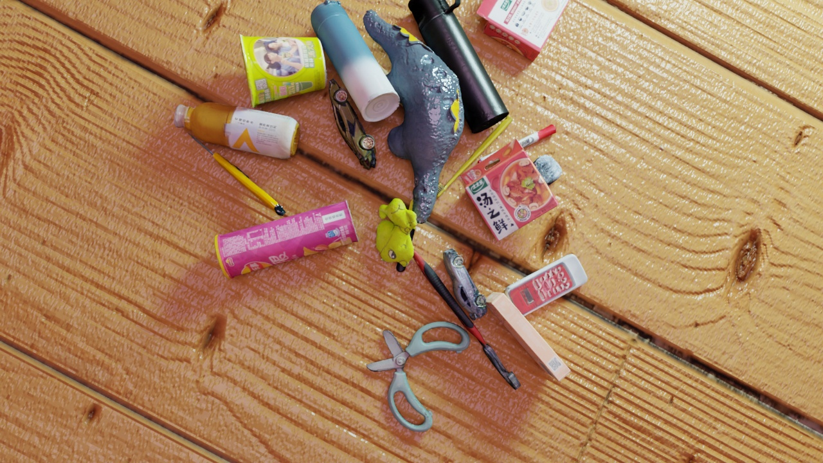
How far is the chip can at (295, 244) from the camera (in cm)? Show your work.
Opposite edges: (216, 257), (352, 219)
Physical span across the line of sight ≈ 22.1 cm
Span in the image = √((352 − 216)² + (257 − 219)²) = 141 px
Focal length ≈ 590 px
Distance = focal length × physical span ÷ span in the image = 590 × 22.1 ÷ 141 = 92.5 cm
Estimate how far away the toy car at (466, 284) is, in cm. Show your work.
Opposite edges: (443, 251), (481, 316)
Physical span across the line of sight ≈ 12.1 cm
Span in the image = √((481 − 443)² + (316 − 251)²) = 75 px
Distance = focal length × physical span ÷ span in the image = 590 × 12.1 ÷ 75 = 95.2 cm
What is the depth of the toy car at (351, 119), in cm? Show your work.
Opposite edges: (328, 85), (375, 166)
Physical span across the line of sight ≈ 15.2 cm
Span in the image = √((375 − 328)² + (166 − 85)²) = 94 px
Distance = focal length × physical span ÷ span in the image = 590 × 15.2 ÷ 94 = 95.4 cm
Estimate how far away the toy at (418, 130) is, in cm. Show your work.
Opposite edges: (377, 14), (419, 222)
Physical span across the line of sight ≈ 33.8 cm
Span in the image = √((419 − 377)² + (222 − 14)²) = 212 px
Distance = focal length × physical span ÷ span in the image = 590 × 33.8 ÷ 212 = 94.1 cm
